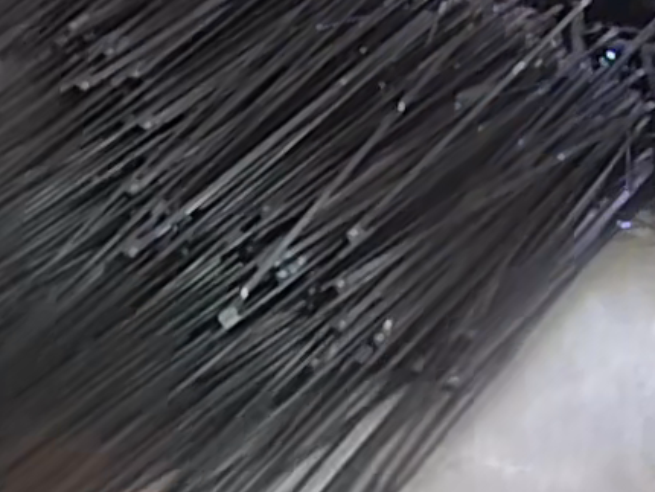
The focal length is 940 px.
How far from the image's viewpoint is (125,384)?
1.414 ft

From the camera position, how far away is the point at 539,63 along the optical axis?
52.5cm

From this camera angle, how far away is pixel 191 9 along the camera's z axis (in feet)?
1.739

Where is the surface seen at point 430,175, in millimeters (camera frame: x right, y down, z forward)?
(53, -37, 482)

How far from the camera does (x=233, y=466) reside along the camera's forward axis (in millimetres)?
422

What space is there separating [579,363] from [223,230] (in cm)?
18.6

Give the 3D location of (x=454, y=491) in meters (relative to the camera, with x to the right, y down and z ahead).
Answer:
(0.056, 0.107, 0.425)

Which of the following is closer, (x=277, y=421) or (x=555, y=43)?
(x=277, y=421)

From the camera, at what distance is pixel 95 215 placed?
46.1cm

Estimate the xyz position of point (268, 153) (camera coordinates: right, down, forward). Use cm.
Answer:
(-3.0, -4.8, 48.2)

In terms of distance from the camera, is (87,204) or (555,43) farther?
(555,43)

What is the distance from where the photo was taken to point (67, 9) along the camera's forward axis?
0.545m

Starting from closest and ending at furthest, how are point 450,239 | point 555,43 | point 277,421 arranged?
point 277,421, point 450,239, point 555,43

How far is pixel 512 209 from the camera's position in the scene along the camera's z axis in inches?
19.45

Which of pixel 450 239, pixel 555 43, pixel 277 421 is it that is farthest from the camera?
pixel 555 43

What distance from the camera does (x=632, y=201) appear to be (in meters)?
0.514

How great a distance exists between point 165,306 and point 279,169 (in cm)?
9.1

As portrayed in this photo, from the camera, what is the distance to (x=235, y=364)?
435 millimetres

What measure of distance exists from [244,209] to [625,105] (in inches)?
9.07

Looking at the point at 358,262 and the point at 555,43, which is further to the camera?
the point at 555,43

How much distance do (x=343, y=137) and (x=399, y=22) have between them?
3.38 inches

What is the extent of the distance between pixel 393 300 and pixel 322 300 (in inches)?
1.43

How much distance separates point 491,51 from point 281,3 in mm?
123
